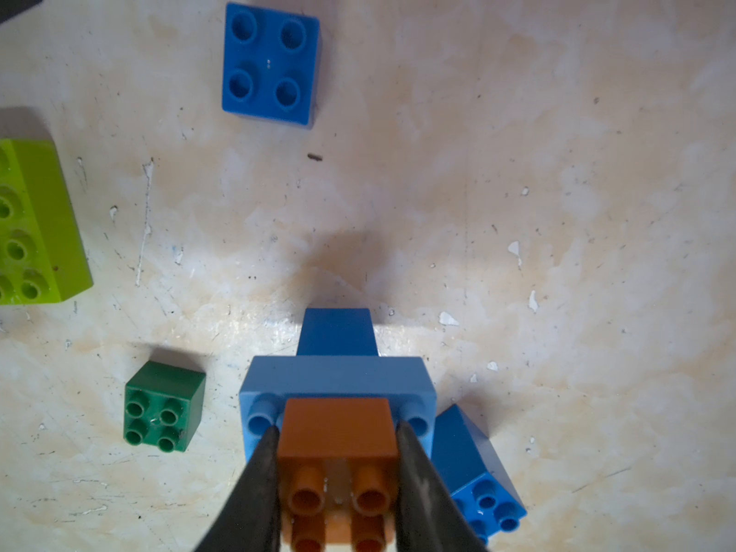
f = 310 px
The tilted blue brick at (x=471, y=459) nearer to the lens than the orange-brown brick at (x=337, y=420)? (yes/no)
no
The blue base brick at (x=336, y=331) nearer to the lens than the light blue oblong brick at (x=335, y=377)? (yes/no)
no
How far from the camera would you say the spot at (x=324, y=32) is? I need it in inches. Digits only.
4.6
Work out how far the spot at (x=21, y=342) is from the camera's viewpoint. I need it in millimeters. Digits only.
146
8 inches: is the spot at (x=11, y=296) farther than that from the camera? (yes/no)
no
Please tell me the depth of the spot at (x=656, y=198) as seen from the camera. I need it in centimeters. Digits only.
14.9
